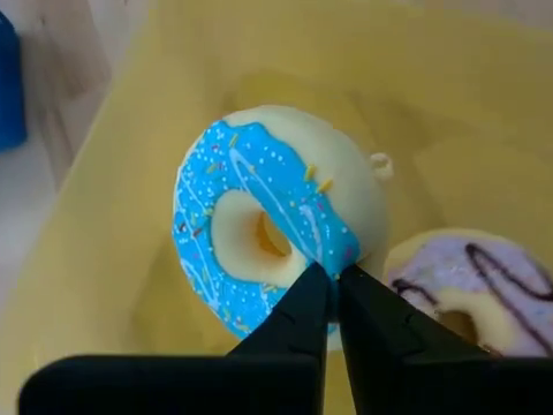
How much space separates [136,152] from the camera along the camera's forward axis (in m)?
0.22

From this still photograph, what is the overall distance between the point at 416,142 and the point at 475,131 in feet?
0.09

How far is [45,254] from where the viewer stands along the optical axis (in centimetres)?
22.1

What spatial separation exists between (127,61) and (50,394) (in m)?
0.24

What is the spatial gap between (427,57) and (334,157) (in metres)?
0.12

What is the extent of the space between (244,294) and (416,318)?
6.4cm

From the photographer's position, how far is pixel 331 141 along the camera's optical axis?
0.350 ft

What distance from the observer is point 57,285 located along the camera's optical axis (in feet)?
0.71

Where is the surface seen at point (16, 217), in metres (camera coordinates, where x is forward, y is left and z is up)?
(0.232, 0.156, -0.006)

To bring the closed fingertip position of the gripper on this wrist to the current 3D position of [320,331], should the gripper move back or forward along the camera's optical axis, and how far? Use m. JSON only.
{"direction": "back", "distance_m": 0.044}

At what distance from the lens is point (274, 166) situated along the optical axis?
0.350ft

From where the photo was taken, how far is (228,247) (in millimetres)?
127

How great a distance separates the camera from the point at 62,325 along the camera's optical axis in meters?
0.21

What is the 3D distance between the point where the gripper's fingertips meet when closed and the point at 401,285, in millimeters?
45

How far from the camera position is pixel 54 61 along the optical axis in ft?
0.82

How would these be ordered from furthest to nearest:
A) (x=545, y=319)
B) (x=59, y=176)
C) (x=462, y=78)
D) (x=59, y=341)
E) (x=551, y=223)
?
(x=59, y=176)
(x=59, y=341)
(x=462, y=78)
(x=551, y=223)
(x=545, y=319)

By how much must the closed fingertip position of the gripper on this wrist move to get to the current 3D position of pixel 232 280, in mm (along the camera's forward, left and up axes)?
(15, 31, -4)

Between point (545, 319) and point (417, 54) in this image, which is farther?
point (417, 54)

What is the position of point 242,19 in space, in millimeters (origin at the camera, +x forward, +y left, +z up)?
(222, 20, 111)

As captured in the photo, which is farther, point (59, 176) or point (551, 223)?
point (59, 176)

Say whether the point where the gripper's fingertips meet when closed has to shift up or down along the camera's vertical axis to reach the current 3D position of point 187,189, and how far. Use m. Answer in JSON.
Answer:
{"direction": "up", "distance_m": 0.026}

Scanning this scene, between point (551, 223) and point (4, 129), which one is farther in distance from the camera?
point (4, 129)

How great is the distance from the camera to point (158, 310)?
197 mm

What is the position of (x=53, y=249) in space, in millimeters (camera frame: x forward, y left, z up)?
(221, 128, -24)

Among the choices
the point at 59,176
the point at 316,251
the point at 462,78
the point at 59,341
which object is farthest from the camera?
the point at 59,176

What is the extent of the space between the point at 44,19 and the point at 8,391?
0.766 feet

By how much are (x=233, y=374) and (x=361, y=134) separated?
0.561 feet
